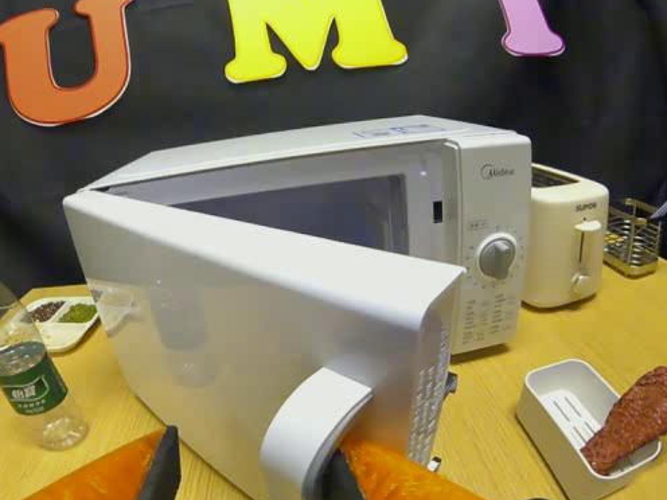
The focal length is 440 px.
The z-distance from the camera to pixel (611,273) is 55.2 centimeters.
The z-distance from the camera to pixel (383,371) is 12.6 centimeters.
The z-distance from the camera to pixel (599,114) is 81.0 centimeters.
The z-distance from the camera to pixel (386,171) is 36.5 centimeters.
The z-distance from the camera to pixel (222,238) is 17.5 centimeters.
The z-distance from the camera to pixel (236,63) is 71.4 centimeters.
